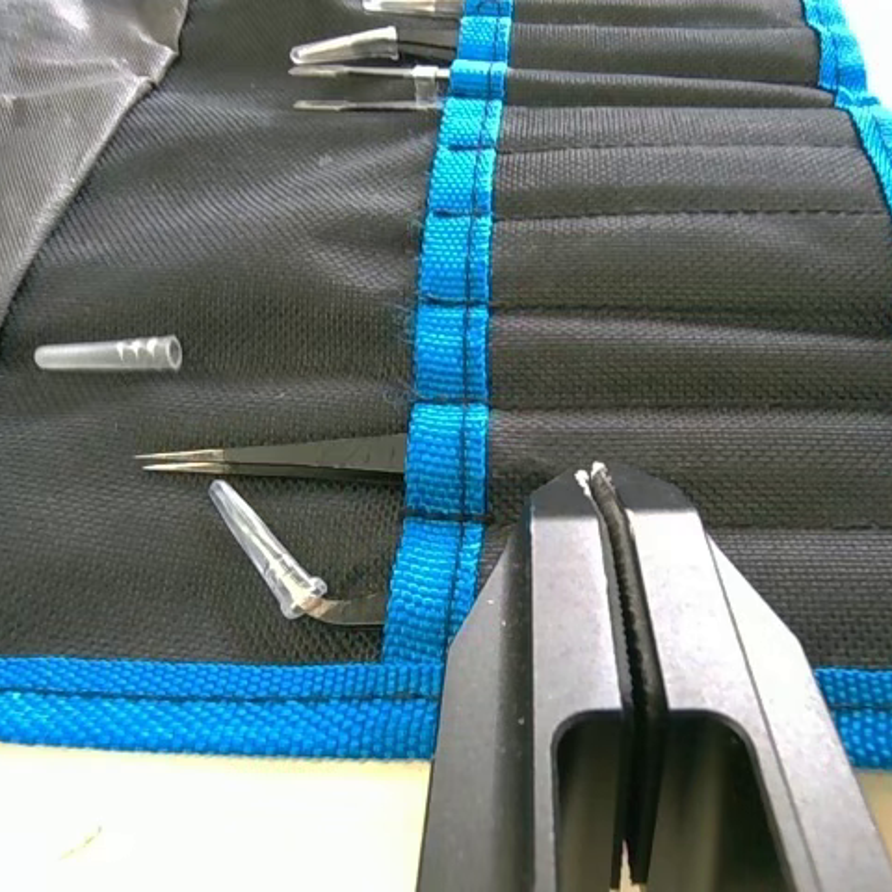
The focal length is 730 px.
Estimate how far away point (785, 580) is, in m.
0.099
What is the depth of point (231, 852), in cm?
8.7
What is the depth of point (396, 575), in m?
0.099
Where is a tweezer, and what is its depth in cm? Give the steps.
Position in the image: (376, 459)
Endpoints: (136, 458), (404, 458)
Span in pixels = 404 - 136 = 268 px
True span ~ 4.2 cm
Depth = focal length * true span / span in pixels = 730 * 4.2 / 268 = 11.4 cm
